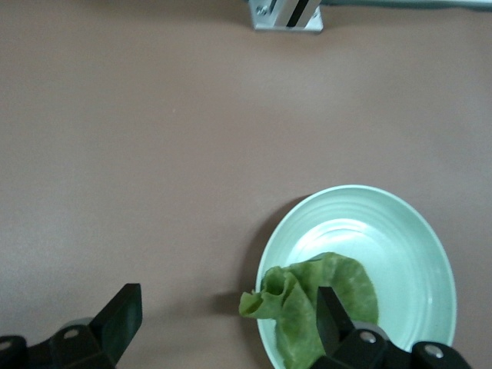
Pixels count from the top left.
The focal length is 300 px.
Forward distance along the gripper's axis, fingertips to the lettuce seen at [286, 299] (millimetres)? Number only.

85

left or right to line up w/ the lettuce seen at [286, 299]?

right

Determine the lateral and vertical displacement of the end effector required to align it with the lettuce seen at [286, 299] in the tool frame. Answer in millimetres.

42 right, 40 down

